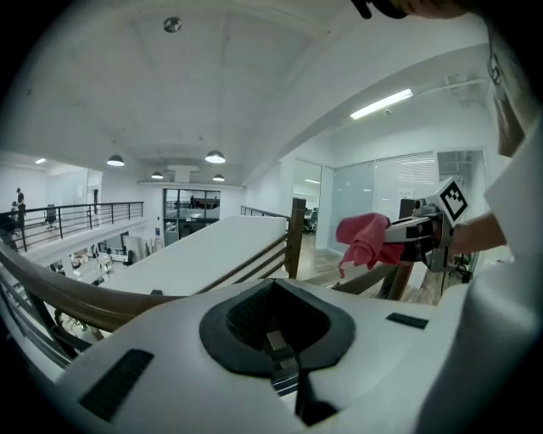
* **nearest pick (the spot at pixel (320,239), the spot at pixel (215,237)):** spot at pixel (215,237)
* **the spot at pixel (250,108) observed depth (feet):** 10
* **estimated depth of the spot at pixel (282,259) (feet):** 7
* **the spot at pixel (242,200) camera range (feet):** 28
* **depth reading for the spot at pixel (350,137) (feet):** 10
